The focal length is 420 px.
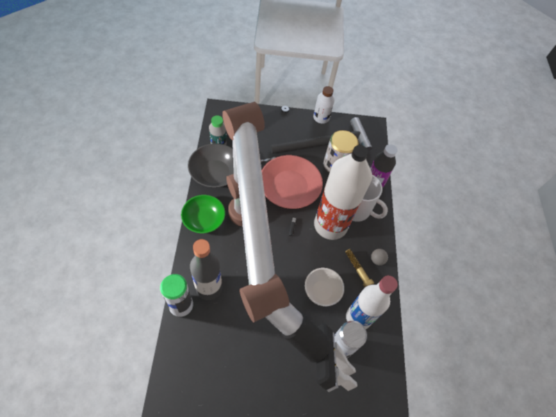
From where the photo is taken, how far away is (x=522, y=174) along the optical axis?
7.730 feet

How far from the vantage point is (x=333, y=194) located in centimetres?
91.6

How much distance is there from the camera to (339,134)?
1.108 metres

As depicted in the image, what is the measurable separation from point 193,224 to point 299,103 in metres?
1.603

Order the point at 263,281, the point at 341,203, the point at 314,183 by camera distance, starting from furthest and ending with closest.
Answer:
1. the point at 314,183
2. the point at 341,203
3. the point at 263,281

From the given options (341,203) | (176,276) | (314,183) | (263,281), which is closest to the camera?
(263,281)

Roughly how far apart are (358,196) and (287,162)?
320mm

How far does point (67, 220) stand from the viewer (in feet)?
6.575

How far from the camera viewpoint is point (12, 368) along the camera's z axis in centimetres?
167.3

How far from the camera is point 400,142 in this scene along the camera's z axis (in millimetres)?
2399

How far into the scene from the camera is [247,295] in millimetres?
640

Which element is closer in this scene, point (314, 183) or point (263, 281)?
point (263, 281)

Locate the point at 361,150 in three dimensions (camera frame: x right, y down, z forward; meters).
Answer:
(0.163, -0.114, 0.831)

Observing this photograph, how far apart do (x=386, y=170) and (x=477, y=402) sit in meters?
1.245

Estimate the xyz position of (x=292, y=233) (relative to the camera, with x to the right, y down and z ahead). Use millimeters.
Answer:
(38, 64, 1067)

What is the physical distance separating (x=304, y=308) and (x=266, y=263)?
0.355 meters

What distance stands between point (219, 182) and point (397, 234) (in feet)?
4.083

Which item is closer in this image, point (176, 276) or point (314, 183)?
point (176, 276)

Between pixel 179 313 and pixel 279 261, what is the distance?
0.863ft

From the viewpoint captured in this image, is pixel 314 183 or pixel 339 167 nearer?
pixel 339 167

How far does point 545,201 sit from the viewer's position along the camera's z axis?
2.231m

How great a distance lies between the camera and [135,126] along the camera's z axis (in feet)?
7.585

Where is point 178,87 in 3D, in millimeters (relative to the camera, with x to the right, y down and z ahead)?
(-578, -708, 2477)
